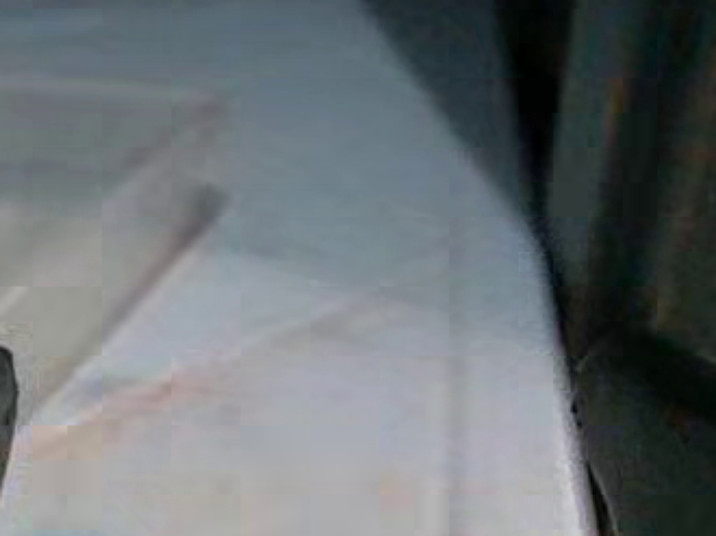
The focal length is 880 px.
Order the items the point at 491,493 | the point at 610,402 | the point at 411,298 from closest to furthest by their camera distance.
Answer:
the point at 610,402 < the point at 491,493 < the point at 411,298

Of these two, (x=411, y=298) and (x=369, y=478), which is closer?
(x=369, y=478)

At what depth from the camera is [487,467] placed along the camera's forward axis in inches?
8.00

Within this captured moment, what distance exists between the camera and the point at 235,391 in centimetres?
22.6

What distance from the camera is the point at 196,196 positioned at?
0.33 m

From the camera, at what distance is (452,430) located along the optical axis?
214 millimetres

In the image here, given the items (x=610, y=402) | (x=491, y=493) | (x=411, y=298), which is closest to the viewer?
(x=610, y=402)

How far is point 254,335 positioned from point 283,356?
0.046ft

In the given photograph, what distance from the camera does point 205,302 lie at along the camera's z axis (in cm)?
26.5

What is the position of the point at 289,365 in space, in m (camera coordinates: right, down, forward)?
(-0.019, 0.026, 0.236)

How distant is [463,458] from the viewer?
8.10 inches

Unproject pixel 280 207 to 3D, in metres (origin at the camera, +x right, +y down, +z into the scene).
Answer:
(-0.029, -0.022, 0.324)

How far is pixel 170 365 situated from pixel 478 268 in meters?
0.10

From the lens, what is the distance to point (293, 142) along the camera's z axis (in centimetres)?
38.2

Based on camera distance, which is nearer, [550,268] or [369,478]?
[369,478]

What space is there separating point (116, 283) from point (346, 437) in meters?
0.10

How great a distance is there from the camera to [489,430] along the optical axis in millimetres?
215

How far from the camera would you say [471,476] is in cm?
20.1

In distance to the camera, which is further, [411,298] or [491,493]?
[411,298]

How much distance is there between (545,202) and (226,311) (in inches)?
4.89

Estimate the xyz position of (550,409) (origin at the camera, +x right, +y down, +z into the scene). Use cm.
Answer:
(4.6, 3.5, 22.3)

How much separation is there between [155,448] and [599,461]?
0.13m
